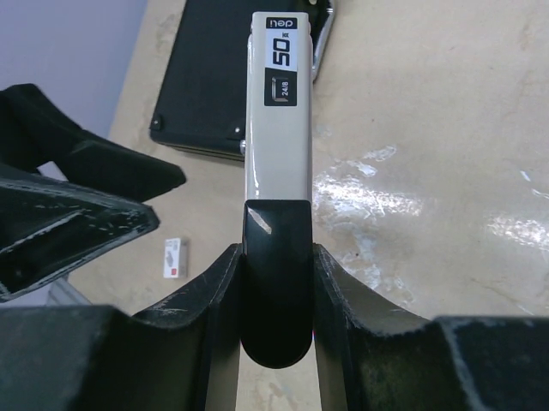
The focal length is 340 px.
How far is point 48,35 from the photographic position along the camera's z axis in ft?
1.92

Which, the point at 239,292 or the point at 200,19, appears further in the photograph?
the point at 200,19

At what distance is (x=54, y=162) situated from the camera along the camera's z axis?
225mm

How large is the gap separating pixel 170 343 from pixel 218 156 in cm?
39.7

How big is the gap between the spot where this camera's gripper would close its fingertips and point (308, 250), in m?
0.03

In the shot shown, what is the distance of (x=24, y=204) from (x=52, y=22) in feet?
1.99

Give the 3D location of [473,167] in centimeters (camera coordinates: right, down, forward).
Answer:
(15.7, -3.6, 27.5)

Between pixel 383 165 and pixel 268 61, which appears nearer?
pixel 268 61

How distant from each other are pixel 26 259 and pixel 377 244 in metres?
0.26

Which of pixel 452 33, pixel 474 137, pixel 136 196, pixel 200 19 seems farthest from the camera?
pixel 200 19

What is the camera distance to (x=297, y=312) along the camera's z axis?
0.403 feet

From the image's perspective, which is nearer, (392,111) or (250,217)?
(250,217)

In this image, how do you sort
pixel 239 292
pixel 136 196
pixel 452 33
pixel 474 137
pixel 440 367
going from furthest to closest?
pixel 452 33 → pixel 474 137 → pixel 136 196 → pixel 239 292 → pixel 440 367

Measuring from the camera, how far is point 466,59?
292 millimetres

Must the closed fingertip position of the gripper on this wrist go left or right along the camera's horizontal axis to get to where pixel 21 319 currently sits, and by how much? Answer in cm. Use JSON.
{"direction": "left", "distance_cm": 2.5}

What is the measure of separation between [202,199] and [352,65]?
25.4cm

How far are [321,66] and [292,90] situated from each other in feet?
0.92

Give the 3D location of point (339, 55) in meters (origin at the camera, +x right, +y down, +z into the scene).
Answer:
(0.064, -0.172, 0.371)

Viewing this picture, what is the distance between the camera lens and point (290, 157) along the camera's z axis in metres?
0.13

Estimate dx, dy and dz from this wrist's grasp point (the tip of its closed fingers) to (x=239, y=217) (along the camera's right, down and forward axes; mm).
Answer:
(-50, -9, 268)

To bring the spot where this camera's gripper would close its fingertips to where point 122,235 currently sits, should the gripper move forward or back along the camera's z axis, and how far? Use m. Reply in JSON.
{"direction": "forward", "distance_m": 0.022}

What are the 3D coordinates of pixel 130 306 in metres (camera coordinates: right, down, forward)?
(-0.234, 0.149, 0.522)

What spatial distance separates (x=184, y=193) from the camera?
1.603ft

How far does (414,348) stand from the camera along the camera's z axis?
3.9 cm

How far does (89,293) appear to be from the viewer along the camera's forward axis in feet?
1.98

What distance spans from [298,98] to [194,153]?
38.4 cm

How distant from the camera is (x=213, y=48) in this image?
40.8 cm
